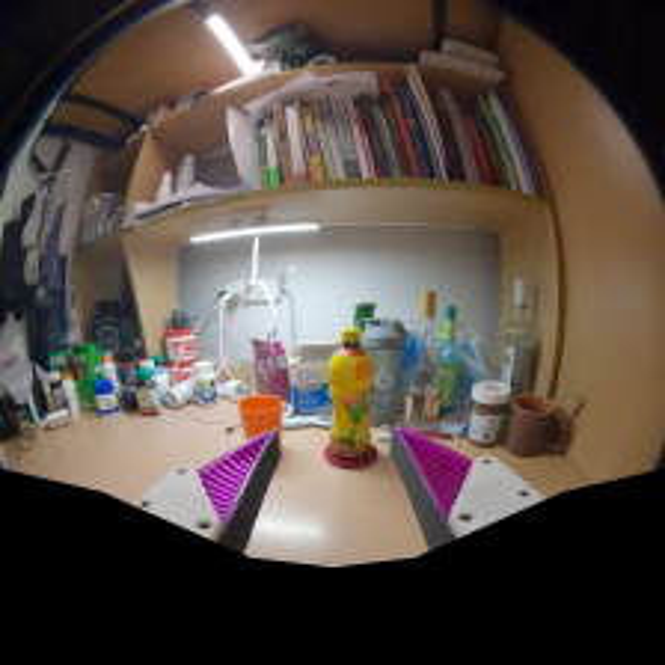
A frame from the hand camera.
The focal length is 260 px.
- Depth to the wooden desk seen at (328,512), please.
- About 27 centimetres
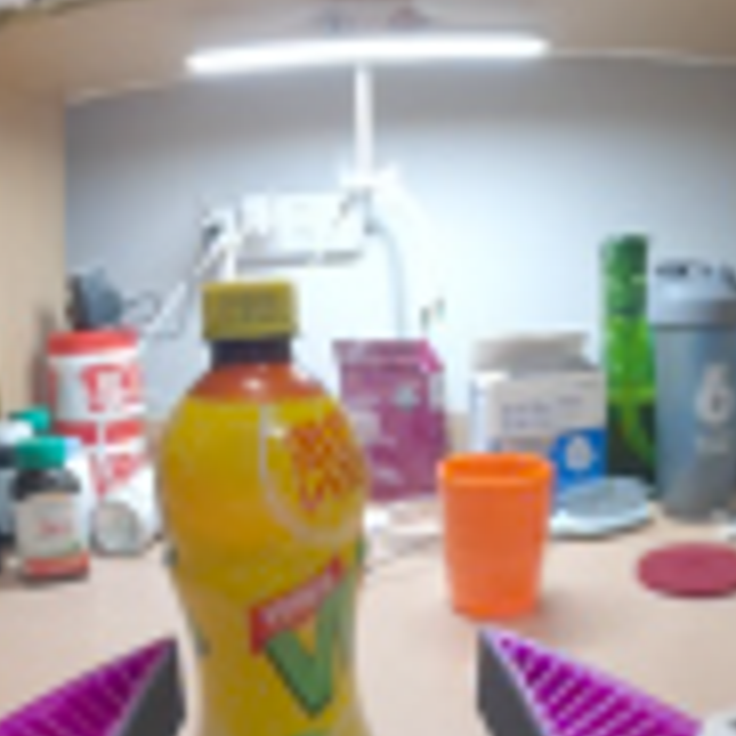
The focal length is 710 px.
- Depth to the spot at pixel (68,376), please.
- About 66 centimetres
